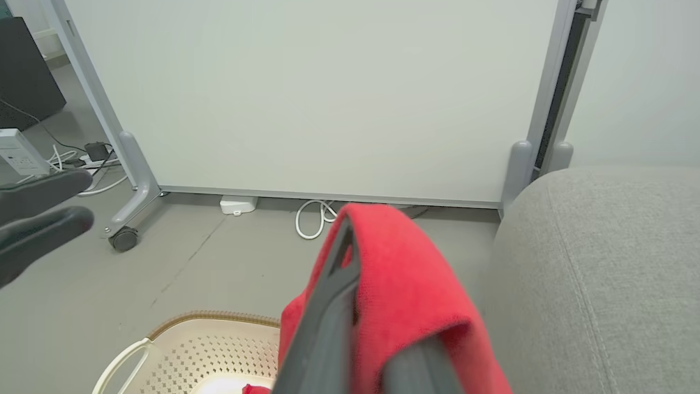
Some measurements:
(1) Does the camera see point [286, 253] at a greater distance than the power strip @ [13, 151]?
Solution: No.
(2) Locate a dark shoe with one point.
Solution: Not in this picture.
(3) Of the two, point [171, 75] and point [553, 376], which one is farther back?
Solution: point [171, 75]
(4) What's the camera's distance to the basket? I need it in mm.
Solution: 494
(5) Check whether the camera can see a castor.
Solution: Yes.
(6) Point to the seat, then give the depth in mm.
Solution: [658, 293], 241 millimetres
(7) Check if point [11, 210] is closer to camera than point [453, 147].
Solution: Yes.
